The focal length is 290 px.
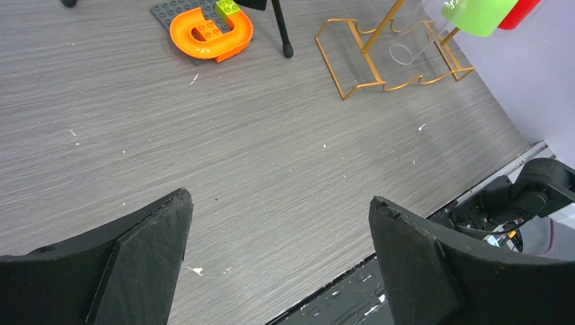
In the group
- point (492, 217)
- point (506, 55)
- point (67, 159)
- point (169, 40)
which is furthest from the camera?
point (506, 55)

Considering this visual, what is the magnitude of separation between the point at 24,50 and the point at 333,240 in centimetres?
51.8

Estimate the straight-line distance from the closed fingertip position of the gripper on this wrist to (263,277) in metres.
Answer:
0.283

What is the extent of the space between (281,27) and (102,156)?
0.349 m

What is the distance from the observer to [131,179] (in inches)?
15.26

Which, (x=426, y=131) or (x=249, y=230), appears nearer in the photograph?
(x=249, y=230)

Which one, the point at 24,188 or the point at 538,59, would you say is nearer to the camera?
the point at 24,188

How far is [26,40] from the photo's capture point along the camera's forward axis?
40.9 cm

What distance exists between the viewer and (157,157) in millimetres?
409

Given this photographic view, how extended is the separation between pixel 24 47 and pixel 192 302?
1.373 ft

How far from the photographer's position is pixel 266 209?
1.416ft

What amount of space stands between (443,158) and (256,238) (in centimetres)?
41.2

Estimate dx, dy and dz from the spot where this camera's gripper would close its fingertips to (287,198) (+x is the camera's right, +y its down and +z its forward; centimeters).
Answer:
(0.3, 3.6, 29.9)

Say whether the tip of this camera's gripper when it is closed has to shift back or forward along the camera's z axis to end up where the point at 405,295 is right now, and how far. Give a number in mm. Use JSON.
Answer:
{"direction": "back", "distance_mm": 46}

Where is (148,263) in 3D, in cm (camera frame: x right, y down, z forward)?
(-4.8, 3.5, 10.0)

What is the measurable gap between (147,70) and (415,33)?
0.425m

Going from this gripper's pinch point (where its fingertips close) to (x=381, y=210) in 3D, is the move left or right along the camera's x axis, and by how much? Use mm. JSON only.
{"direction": "right", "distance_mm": 45}

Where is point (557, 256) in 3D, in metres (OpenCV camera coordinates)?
(0.544, 0.189, 0.584)

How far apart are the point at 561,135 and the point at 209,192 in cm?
81.3

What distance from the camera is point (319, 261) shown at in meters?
0.428

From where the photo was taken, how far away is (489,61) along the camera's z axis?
0.751 m

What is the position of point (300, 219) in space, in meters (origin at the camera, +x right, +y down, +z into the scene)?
(0.020, 0.084, 0.443)

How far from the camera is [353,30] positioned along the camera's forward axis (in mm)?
571

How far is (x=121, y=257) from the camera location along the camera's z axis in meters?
0.083

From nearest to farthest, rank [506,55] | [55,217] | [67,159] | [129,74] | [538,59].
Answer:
[55,217], [67,159], [129,74], [538,59], [506,55]

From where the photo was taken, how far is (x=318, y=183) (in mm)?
475
